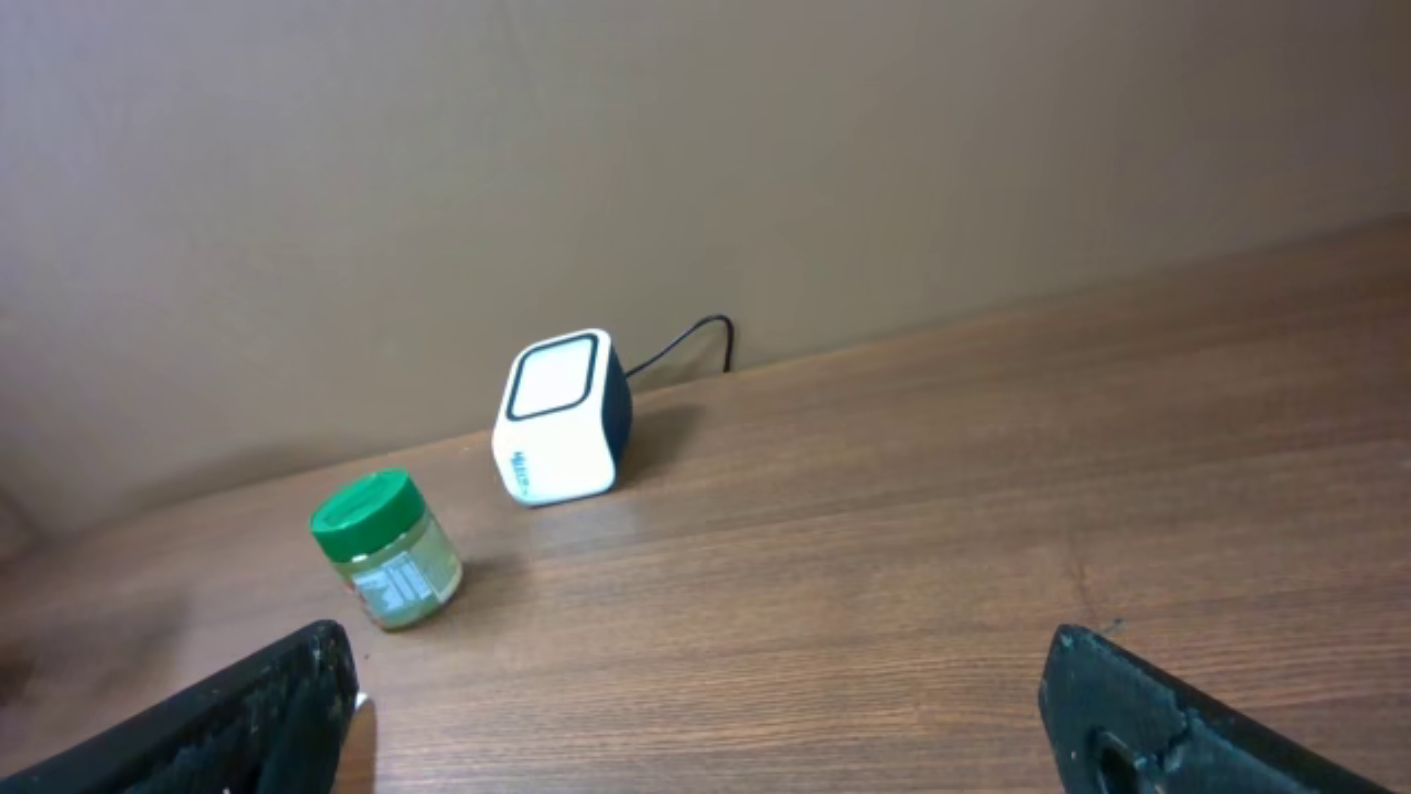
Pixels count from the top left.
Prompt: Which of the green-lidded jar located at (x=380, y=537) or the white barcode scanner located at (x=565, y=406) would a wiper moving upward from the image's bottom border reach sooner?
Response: The green-lidded jar

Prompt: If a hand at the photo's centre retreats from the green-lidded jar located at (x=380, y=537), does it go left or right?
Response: Right

